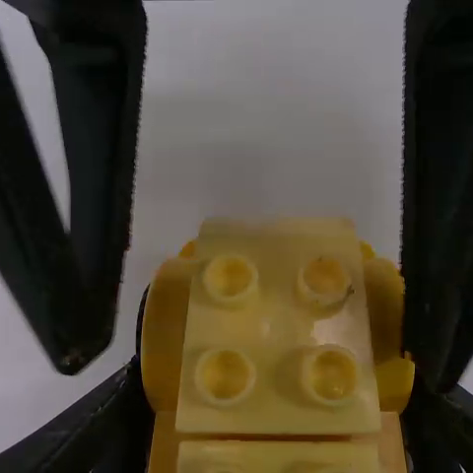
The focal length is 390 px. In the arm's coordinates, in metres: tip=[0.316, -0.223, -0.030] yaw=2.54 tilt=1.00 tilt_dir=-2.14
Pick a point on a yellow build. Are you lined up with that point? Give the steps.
Yellow build: pixel (275, 330)
Spot straight below the gripper: (271, 379)
Offset right in the picture ≈ 0.003 m
Offset up in the picture ≈ 0.003 m
Picture right, in the arm's axes = (cos(yaw), sin(yaw)) = (cos(2.54), sin(2.54)) = (-0.824, 0.566)
Picture up, in the arm's axes = (-sin(yaw), cos(yaw)) = (-0.566, -0.824)
Move = offset right * picture right + offset up * picture up = 0.003 * (-0.824, 0.566) + 0.003 * (-0.566, -0.824) = (-0.004, -0.001) m
New position = tip + move = (0.316, -0.223) + (-0.004, -0.001) = (0.312, -0.224) m
Distance to move = sqrt((-0.004)^2 + (-0.001)^2) = 0.004 m
Lined up (within 0.02 m)? 0.004 < 0.02, so yes
